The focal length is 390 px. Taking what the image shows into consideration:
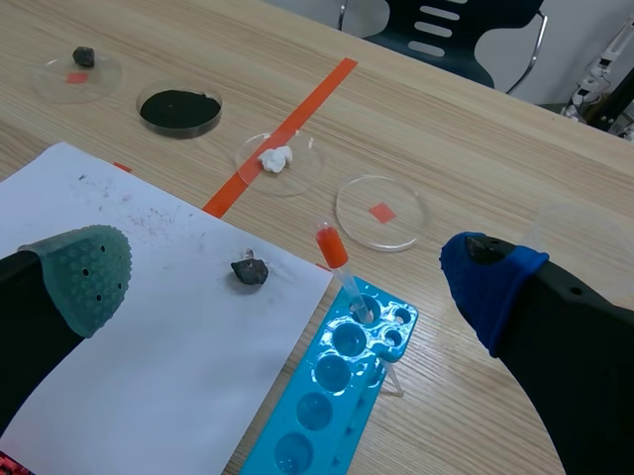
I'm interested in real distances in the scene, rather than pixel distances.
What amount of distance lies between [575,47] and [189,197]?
179.3 cm

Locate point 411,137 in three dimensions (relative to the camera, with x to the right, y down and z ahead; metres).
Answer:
(0.104, -0.116, 0.457)

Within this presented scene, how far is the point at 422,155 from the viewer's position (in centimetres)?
44.0

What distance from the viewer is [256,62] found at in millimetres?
501

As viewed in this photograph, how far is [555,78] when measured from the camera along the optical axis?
65.23 inches

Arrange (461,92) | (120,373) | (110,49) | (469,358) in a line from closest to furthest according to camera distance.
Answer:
1. (120,373)
2. (469,358)
3. (110,49)
4. (461,92)

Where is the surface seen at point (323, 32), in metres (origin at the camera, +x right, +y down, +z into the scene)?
(0.000, -0.301, 0.570)

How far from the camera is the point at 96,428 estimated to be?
0.801 ft

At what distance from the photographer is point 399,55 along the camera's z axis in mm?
559

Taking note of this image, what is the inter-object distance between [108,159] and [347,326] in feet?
0.95

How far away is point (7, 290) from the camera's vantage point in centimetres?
7.3

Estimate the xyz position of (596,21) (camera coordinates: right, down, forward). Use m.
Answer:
(1.038, -0.814, 1.451)

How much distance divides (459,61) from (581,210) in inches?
34.10

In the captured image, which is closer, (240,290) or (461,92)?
(240,290)

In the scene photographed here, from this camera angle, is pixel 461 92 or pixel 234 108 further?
pixel 461 92

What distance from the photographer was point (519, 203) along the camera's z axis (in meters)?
0.42

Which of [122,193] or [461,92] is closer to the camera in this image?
[122,193]

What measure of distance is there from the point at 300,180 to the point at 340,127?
0.10 meters

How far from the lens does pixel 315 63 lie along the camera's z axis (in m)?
0.52

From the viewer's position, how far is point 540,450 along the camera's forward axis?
10.78 inches

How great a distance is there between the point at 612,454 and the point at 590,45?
1.95 metres

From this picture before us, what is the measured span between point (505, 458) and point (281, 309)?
19.3cm

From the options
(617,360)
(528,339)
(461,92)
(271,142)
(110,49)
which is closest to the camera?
(617,360)
